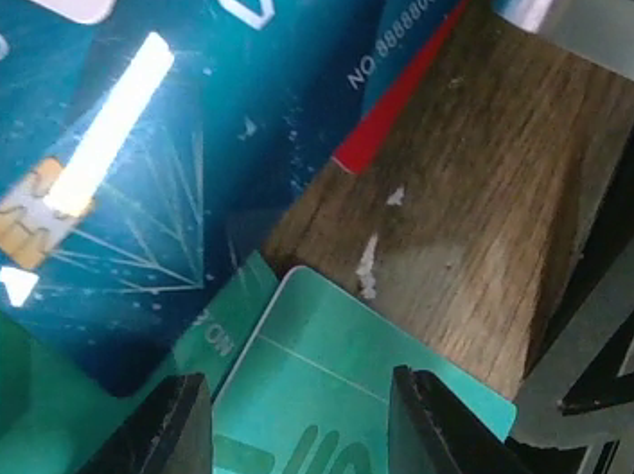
(1) For the blue card at 96,171 to have a larger x coordinate than the teal card at 302,403, which way must the x-axis increase across the image: left or right?
Solution: left
(2) If y grows downward from the top of the photo, does the teal card at 302,403 have a smaller y than the blue card at 96,171?
Solution: no
(3) If the blue card at 96,171 were slid straight toward the teal card at 302,403, would it move right or left across the image?
Solution: right
